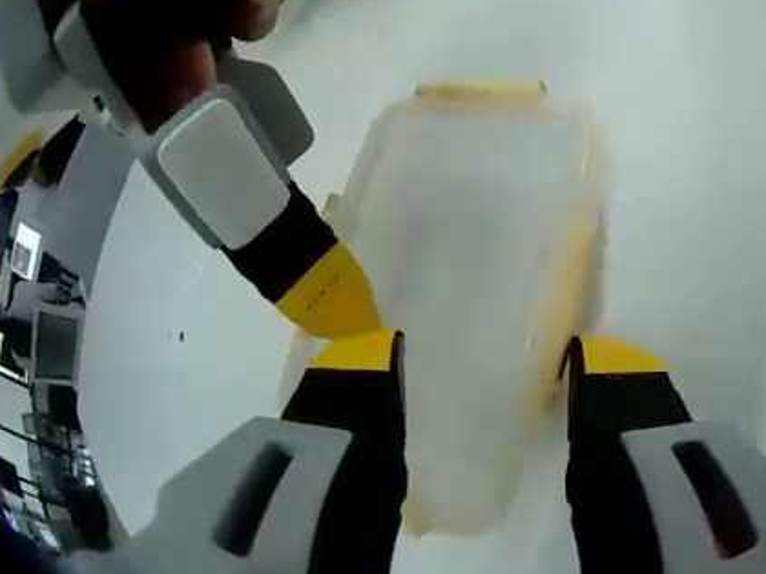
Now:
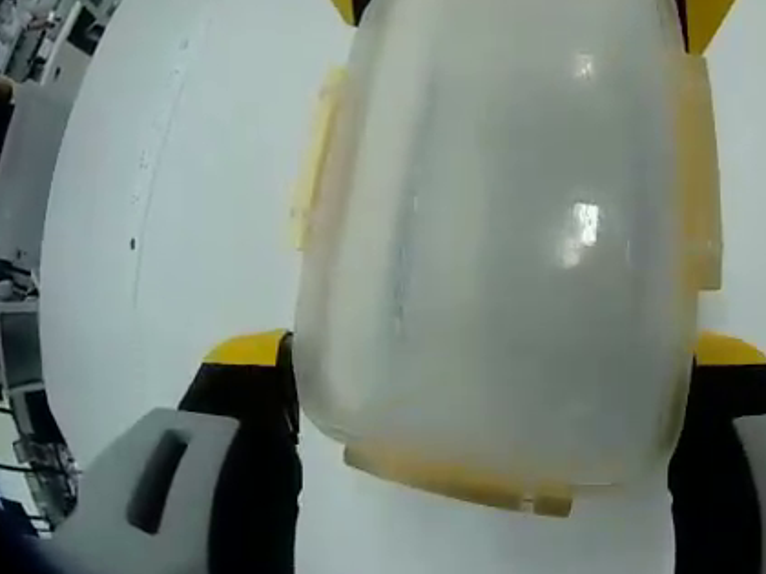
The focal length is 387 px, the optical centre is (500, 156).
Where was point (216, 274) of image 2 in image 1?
[255, 398]
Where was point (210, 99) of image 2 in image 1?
hidden
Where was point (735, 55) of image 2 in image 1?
[753, 300]
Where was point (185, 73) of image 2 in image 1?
hidden
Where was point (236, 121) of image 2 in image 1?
hidden
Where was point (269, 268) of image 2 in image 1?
hidden
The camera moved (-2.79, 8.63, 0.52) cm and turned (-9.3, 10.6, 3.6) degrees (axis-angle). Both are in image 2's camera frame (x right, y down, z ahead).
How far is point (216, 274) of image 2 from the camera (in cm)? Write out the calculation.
Same point in image 1: (255, 398)
Lens distortion: too large to triangulate
Estimated depth ≈ 18.7 cm
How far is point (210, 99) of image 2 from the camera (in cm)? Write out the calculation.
Same point in image 1: hidden, so can't triangulate
Estimated depth ≈ 24.1 cm
